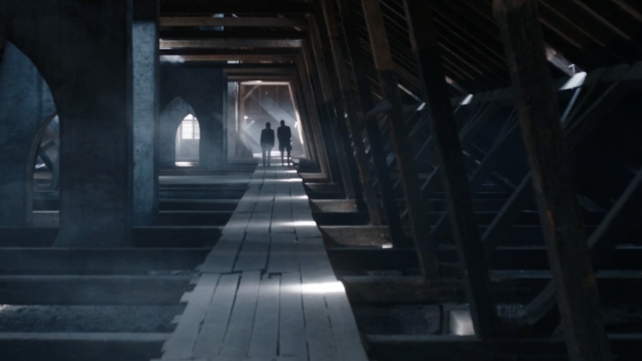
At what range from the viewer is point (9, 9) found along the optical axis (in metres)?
8.91

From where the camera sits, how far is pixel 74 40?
29.3 feet

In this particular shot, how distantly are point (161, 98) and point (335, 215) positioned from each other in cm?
1384

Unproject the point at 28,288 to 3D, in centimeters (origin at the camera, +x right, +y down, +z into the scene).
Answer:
(-225, 83, 640)

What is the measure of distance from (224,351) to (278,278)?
1.91 meters

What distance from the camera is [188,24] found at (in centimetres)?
1406

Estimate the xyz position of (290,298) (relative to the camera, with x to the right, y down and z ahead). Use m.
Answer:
(-0.18, 0.68, 4.88)

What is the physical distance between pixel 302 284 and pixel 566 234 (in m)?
2.16

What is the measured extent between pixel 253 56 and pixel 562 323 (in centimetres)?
1687

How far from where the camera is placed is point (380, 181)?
324 inches

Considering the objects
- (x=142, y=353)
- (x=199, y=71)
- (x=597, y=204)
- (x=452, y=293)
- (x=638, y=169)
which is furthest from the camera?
(x=199, y=71)

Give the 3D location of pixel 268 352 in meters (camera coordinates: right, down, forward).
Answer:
(-0.23, 0.75, 3.69)

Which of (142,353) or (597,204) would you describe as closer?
(142,353)

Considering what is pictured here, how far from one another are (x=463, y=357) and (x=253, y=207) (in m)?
6.42

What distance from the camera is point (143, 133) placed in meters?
11.3

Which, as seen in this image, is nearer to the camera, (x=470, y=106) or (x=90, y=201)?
(x=90, y=201)

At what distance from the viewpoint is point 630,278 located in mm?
6416

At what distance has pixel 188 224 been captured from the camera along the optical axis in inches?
449

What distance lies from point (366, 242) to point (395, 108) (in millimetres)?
3104

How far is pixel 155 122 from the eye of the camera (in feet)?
37.5

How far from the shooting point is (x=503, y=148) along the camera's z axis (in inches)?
332

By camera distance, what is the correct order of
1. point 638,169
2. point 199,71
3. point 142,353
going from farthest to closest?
point 199,71, point 638,169, point 142,353
